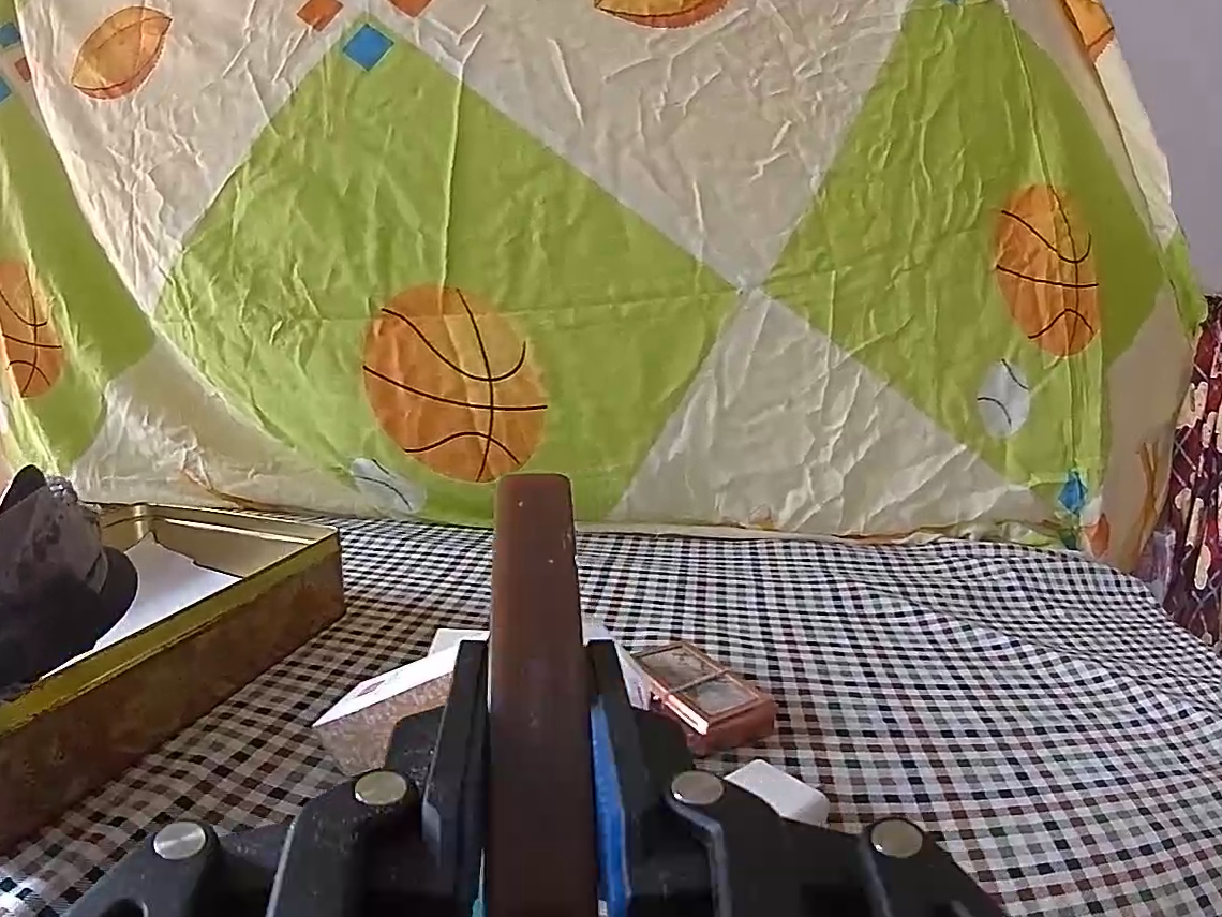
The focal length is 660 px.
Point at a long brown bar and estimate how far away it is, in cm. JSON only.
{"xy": [542, 876], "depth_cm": 8.0}
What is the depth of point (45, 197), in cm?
53.5
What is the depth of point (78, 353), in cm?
56.8
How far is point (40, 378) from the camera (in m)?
0.571
